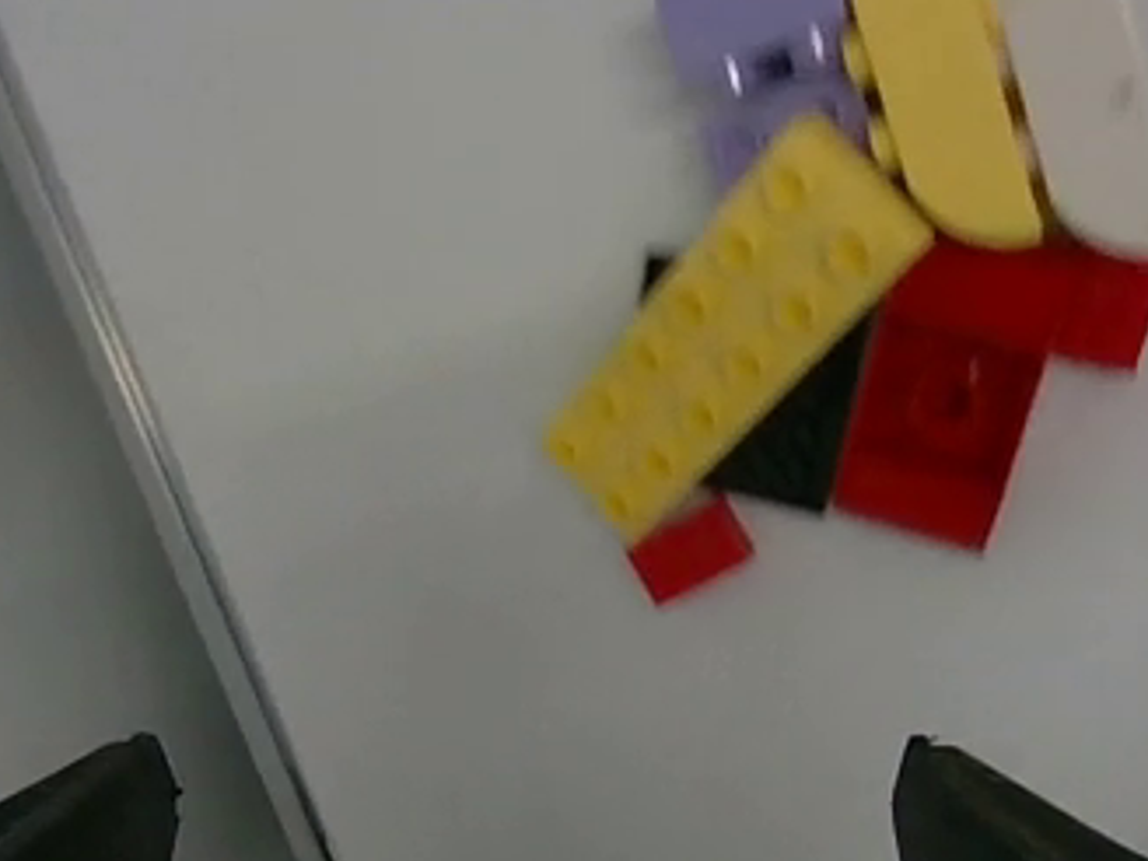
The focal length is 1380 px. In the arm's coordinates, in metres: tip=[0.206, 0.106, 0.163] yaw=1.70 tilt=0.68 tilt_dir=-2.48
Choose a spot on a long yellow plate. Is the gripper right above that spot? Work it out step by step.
Long yellow plate: at (736, 327)
Spot straight below the gripper: (826, 507)
Gap right in the picture ≈ -0.016 m
Gap up in the picture ≈ 0.036 m
Picture right, in the arm's axes = (cos(yaw), sin(yaw)) = (cos(1.70), sin(1.70)) = (-0.129, 0.992)
Picture up, in the arm's axes = (-sin(yaw), cos(yaw)) = (-0.992, -0.129)
Move = gap right × picture right + gap up × picture up = -0.016 × (-0.129, 0.992) + 0.036 × (-0.992, -0.129) = (-0.034, -0.021) m
New position = tip + move = (0.206, 0.106) + (-0.034, -0.021) = (0.172, 0.085) m
Distance to move = √((-0.034)² + (-0.021)²) = 0.040 m
Lined up (within 0.02 m)? 0.040 ≥ 0.02, so no
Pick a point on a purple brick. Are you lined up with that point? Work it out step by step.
Purple brick: at (754, 50)
Spot straight below the gripper: (826, 507)
Gap right in the picture ≈ -0.013 m
Gap up in the picture ≈ 0.084 m
Picture right, in the arm's axes = (cos(yaw), sin(yaw)) = (cos(1.70), sin(1.70)) = (-0.129, 0.992)
Picture up, in the arm's axes = (-sin(yaw), cos(yaw)) = (-0.992, -0.129)
Move = gap right × picture right + gap up × picture up = -0.013 × (-0.129, 0.992) + 0.084 × (-0.992, -0.129) = (-0.082, -0.024) m
New position = tip + move = (0.206, 0.106) + (-0.082, -0.024) = (0.124, 0.082) m
Distance to move = √((-0.082)² + (-0.024)²) = 0.085 m
Lined up (within 0.02 m)? 0.085 ≥ 0.02, so no
